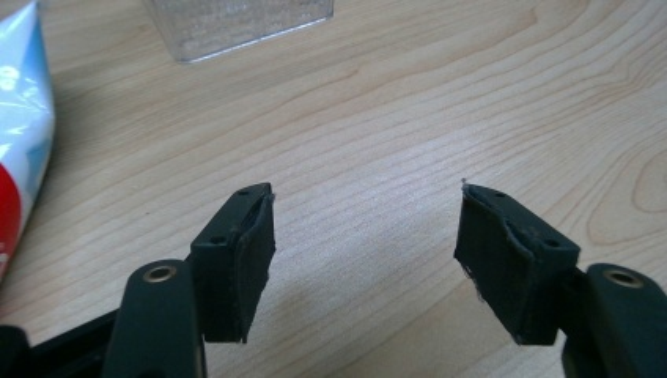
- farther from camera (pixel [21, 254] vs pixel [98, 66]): Pixel [98, 66]
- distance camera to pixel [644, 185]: 148 mm
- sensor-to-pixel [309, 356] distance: 109 mm
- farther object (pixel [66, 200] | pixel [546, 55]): Pixel [546, 55]
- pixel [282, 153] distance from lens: 153 mm
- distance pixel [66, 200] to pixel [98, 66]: 85 mm
